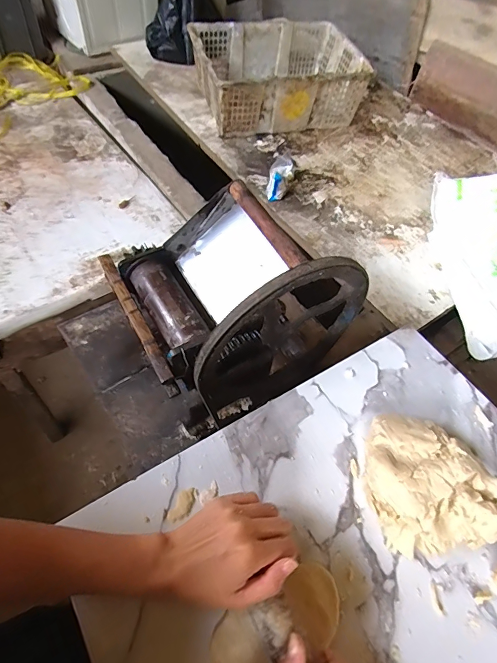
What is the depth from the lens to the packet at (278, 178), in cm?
101.4
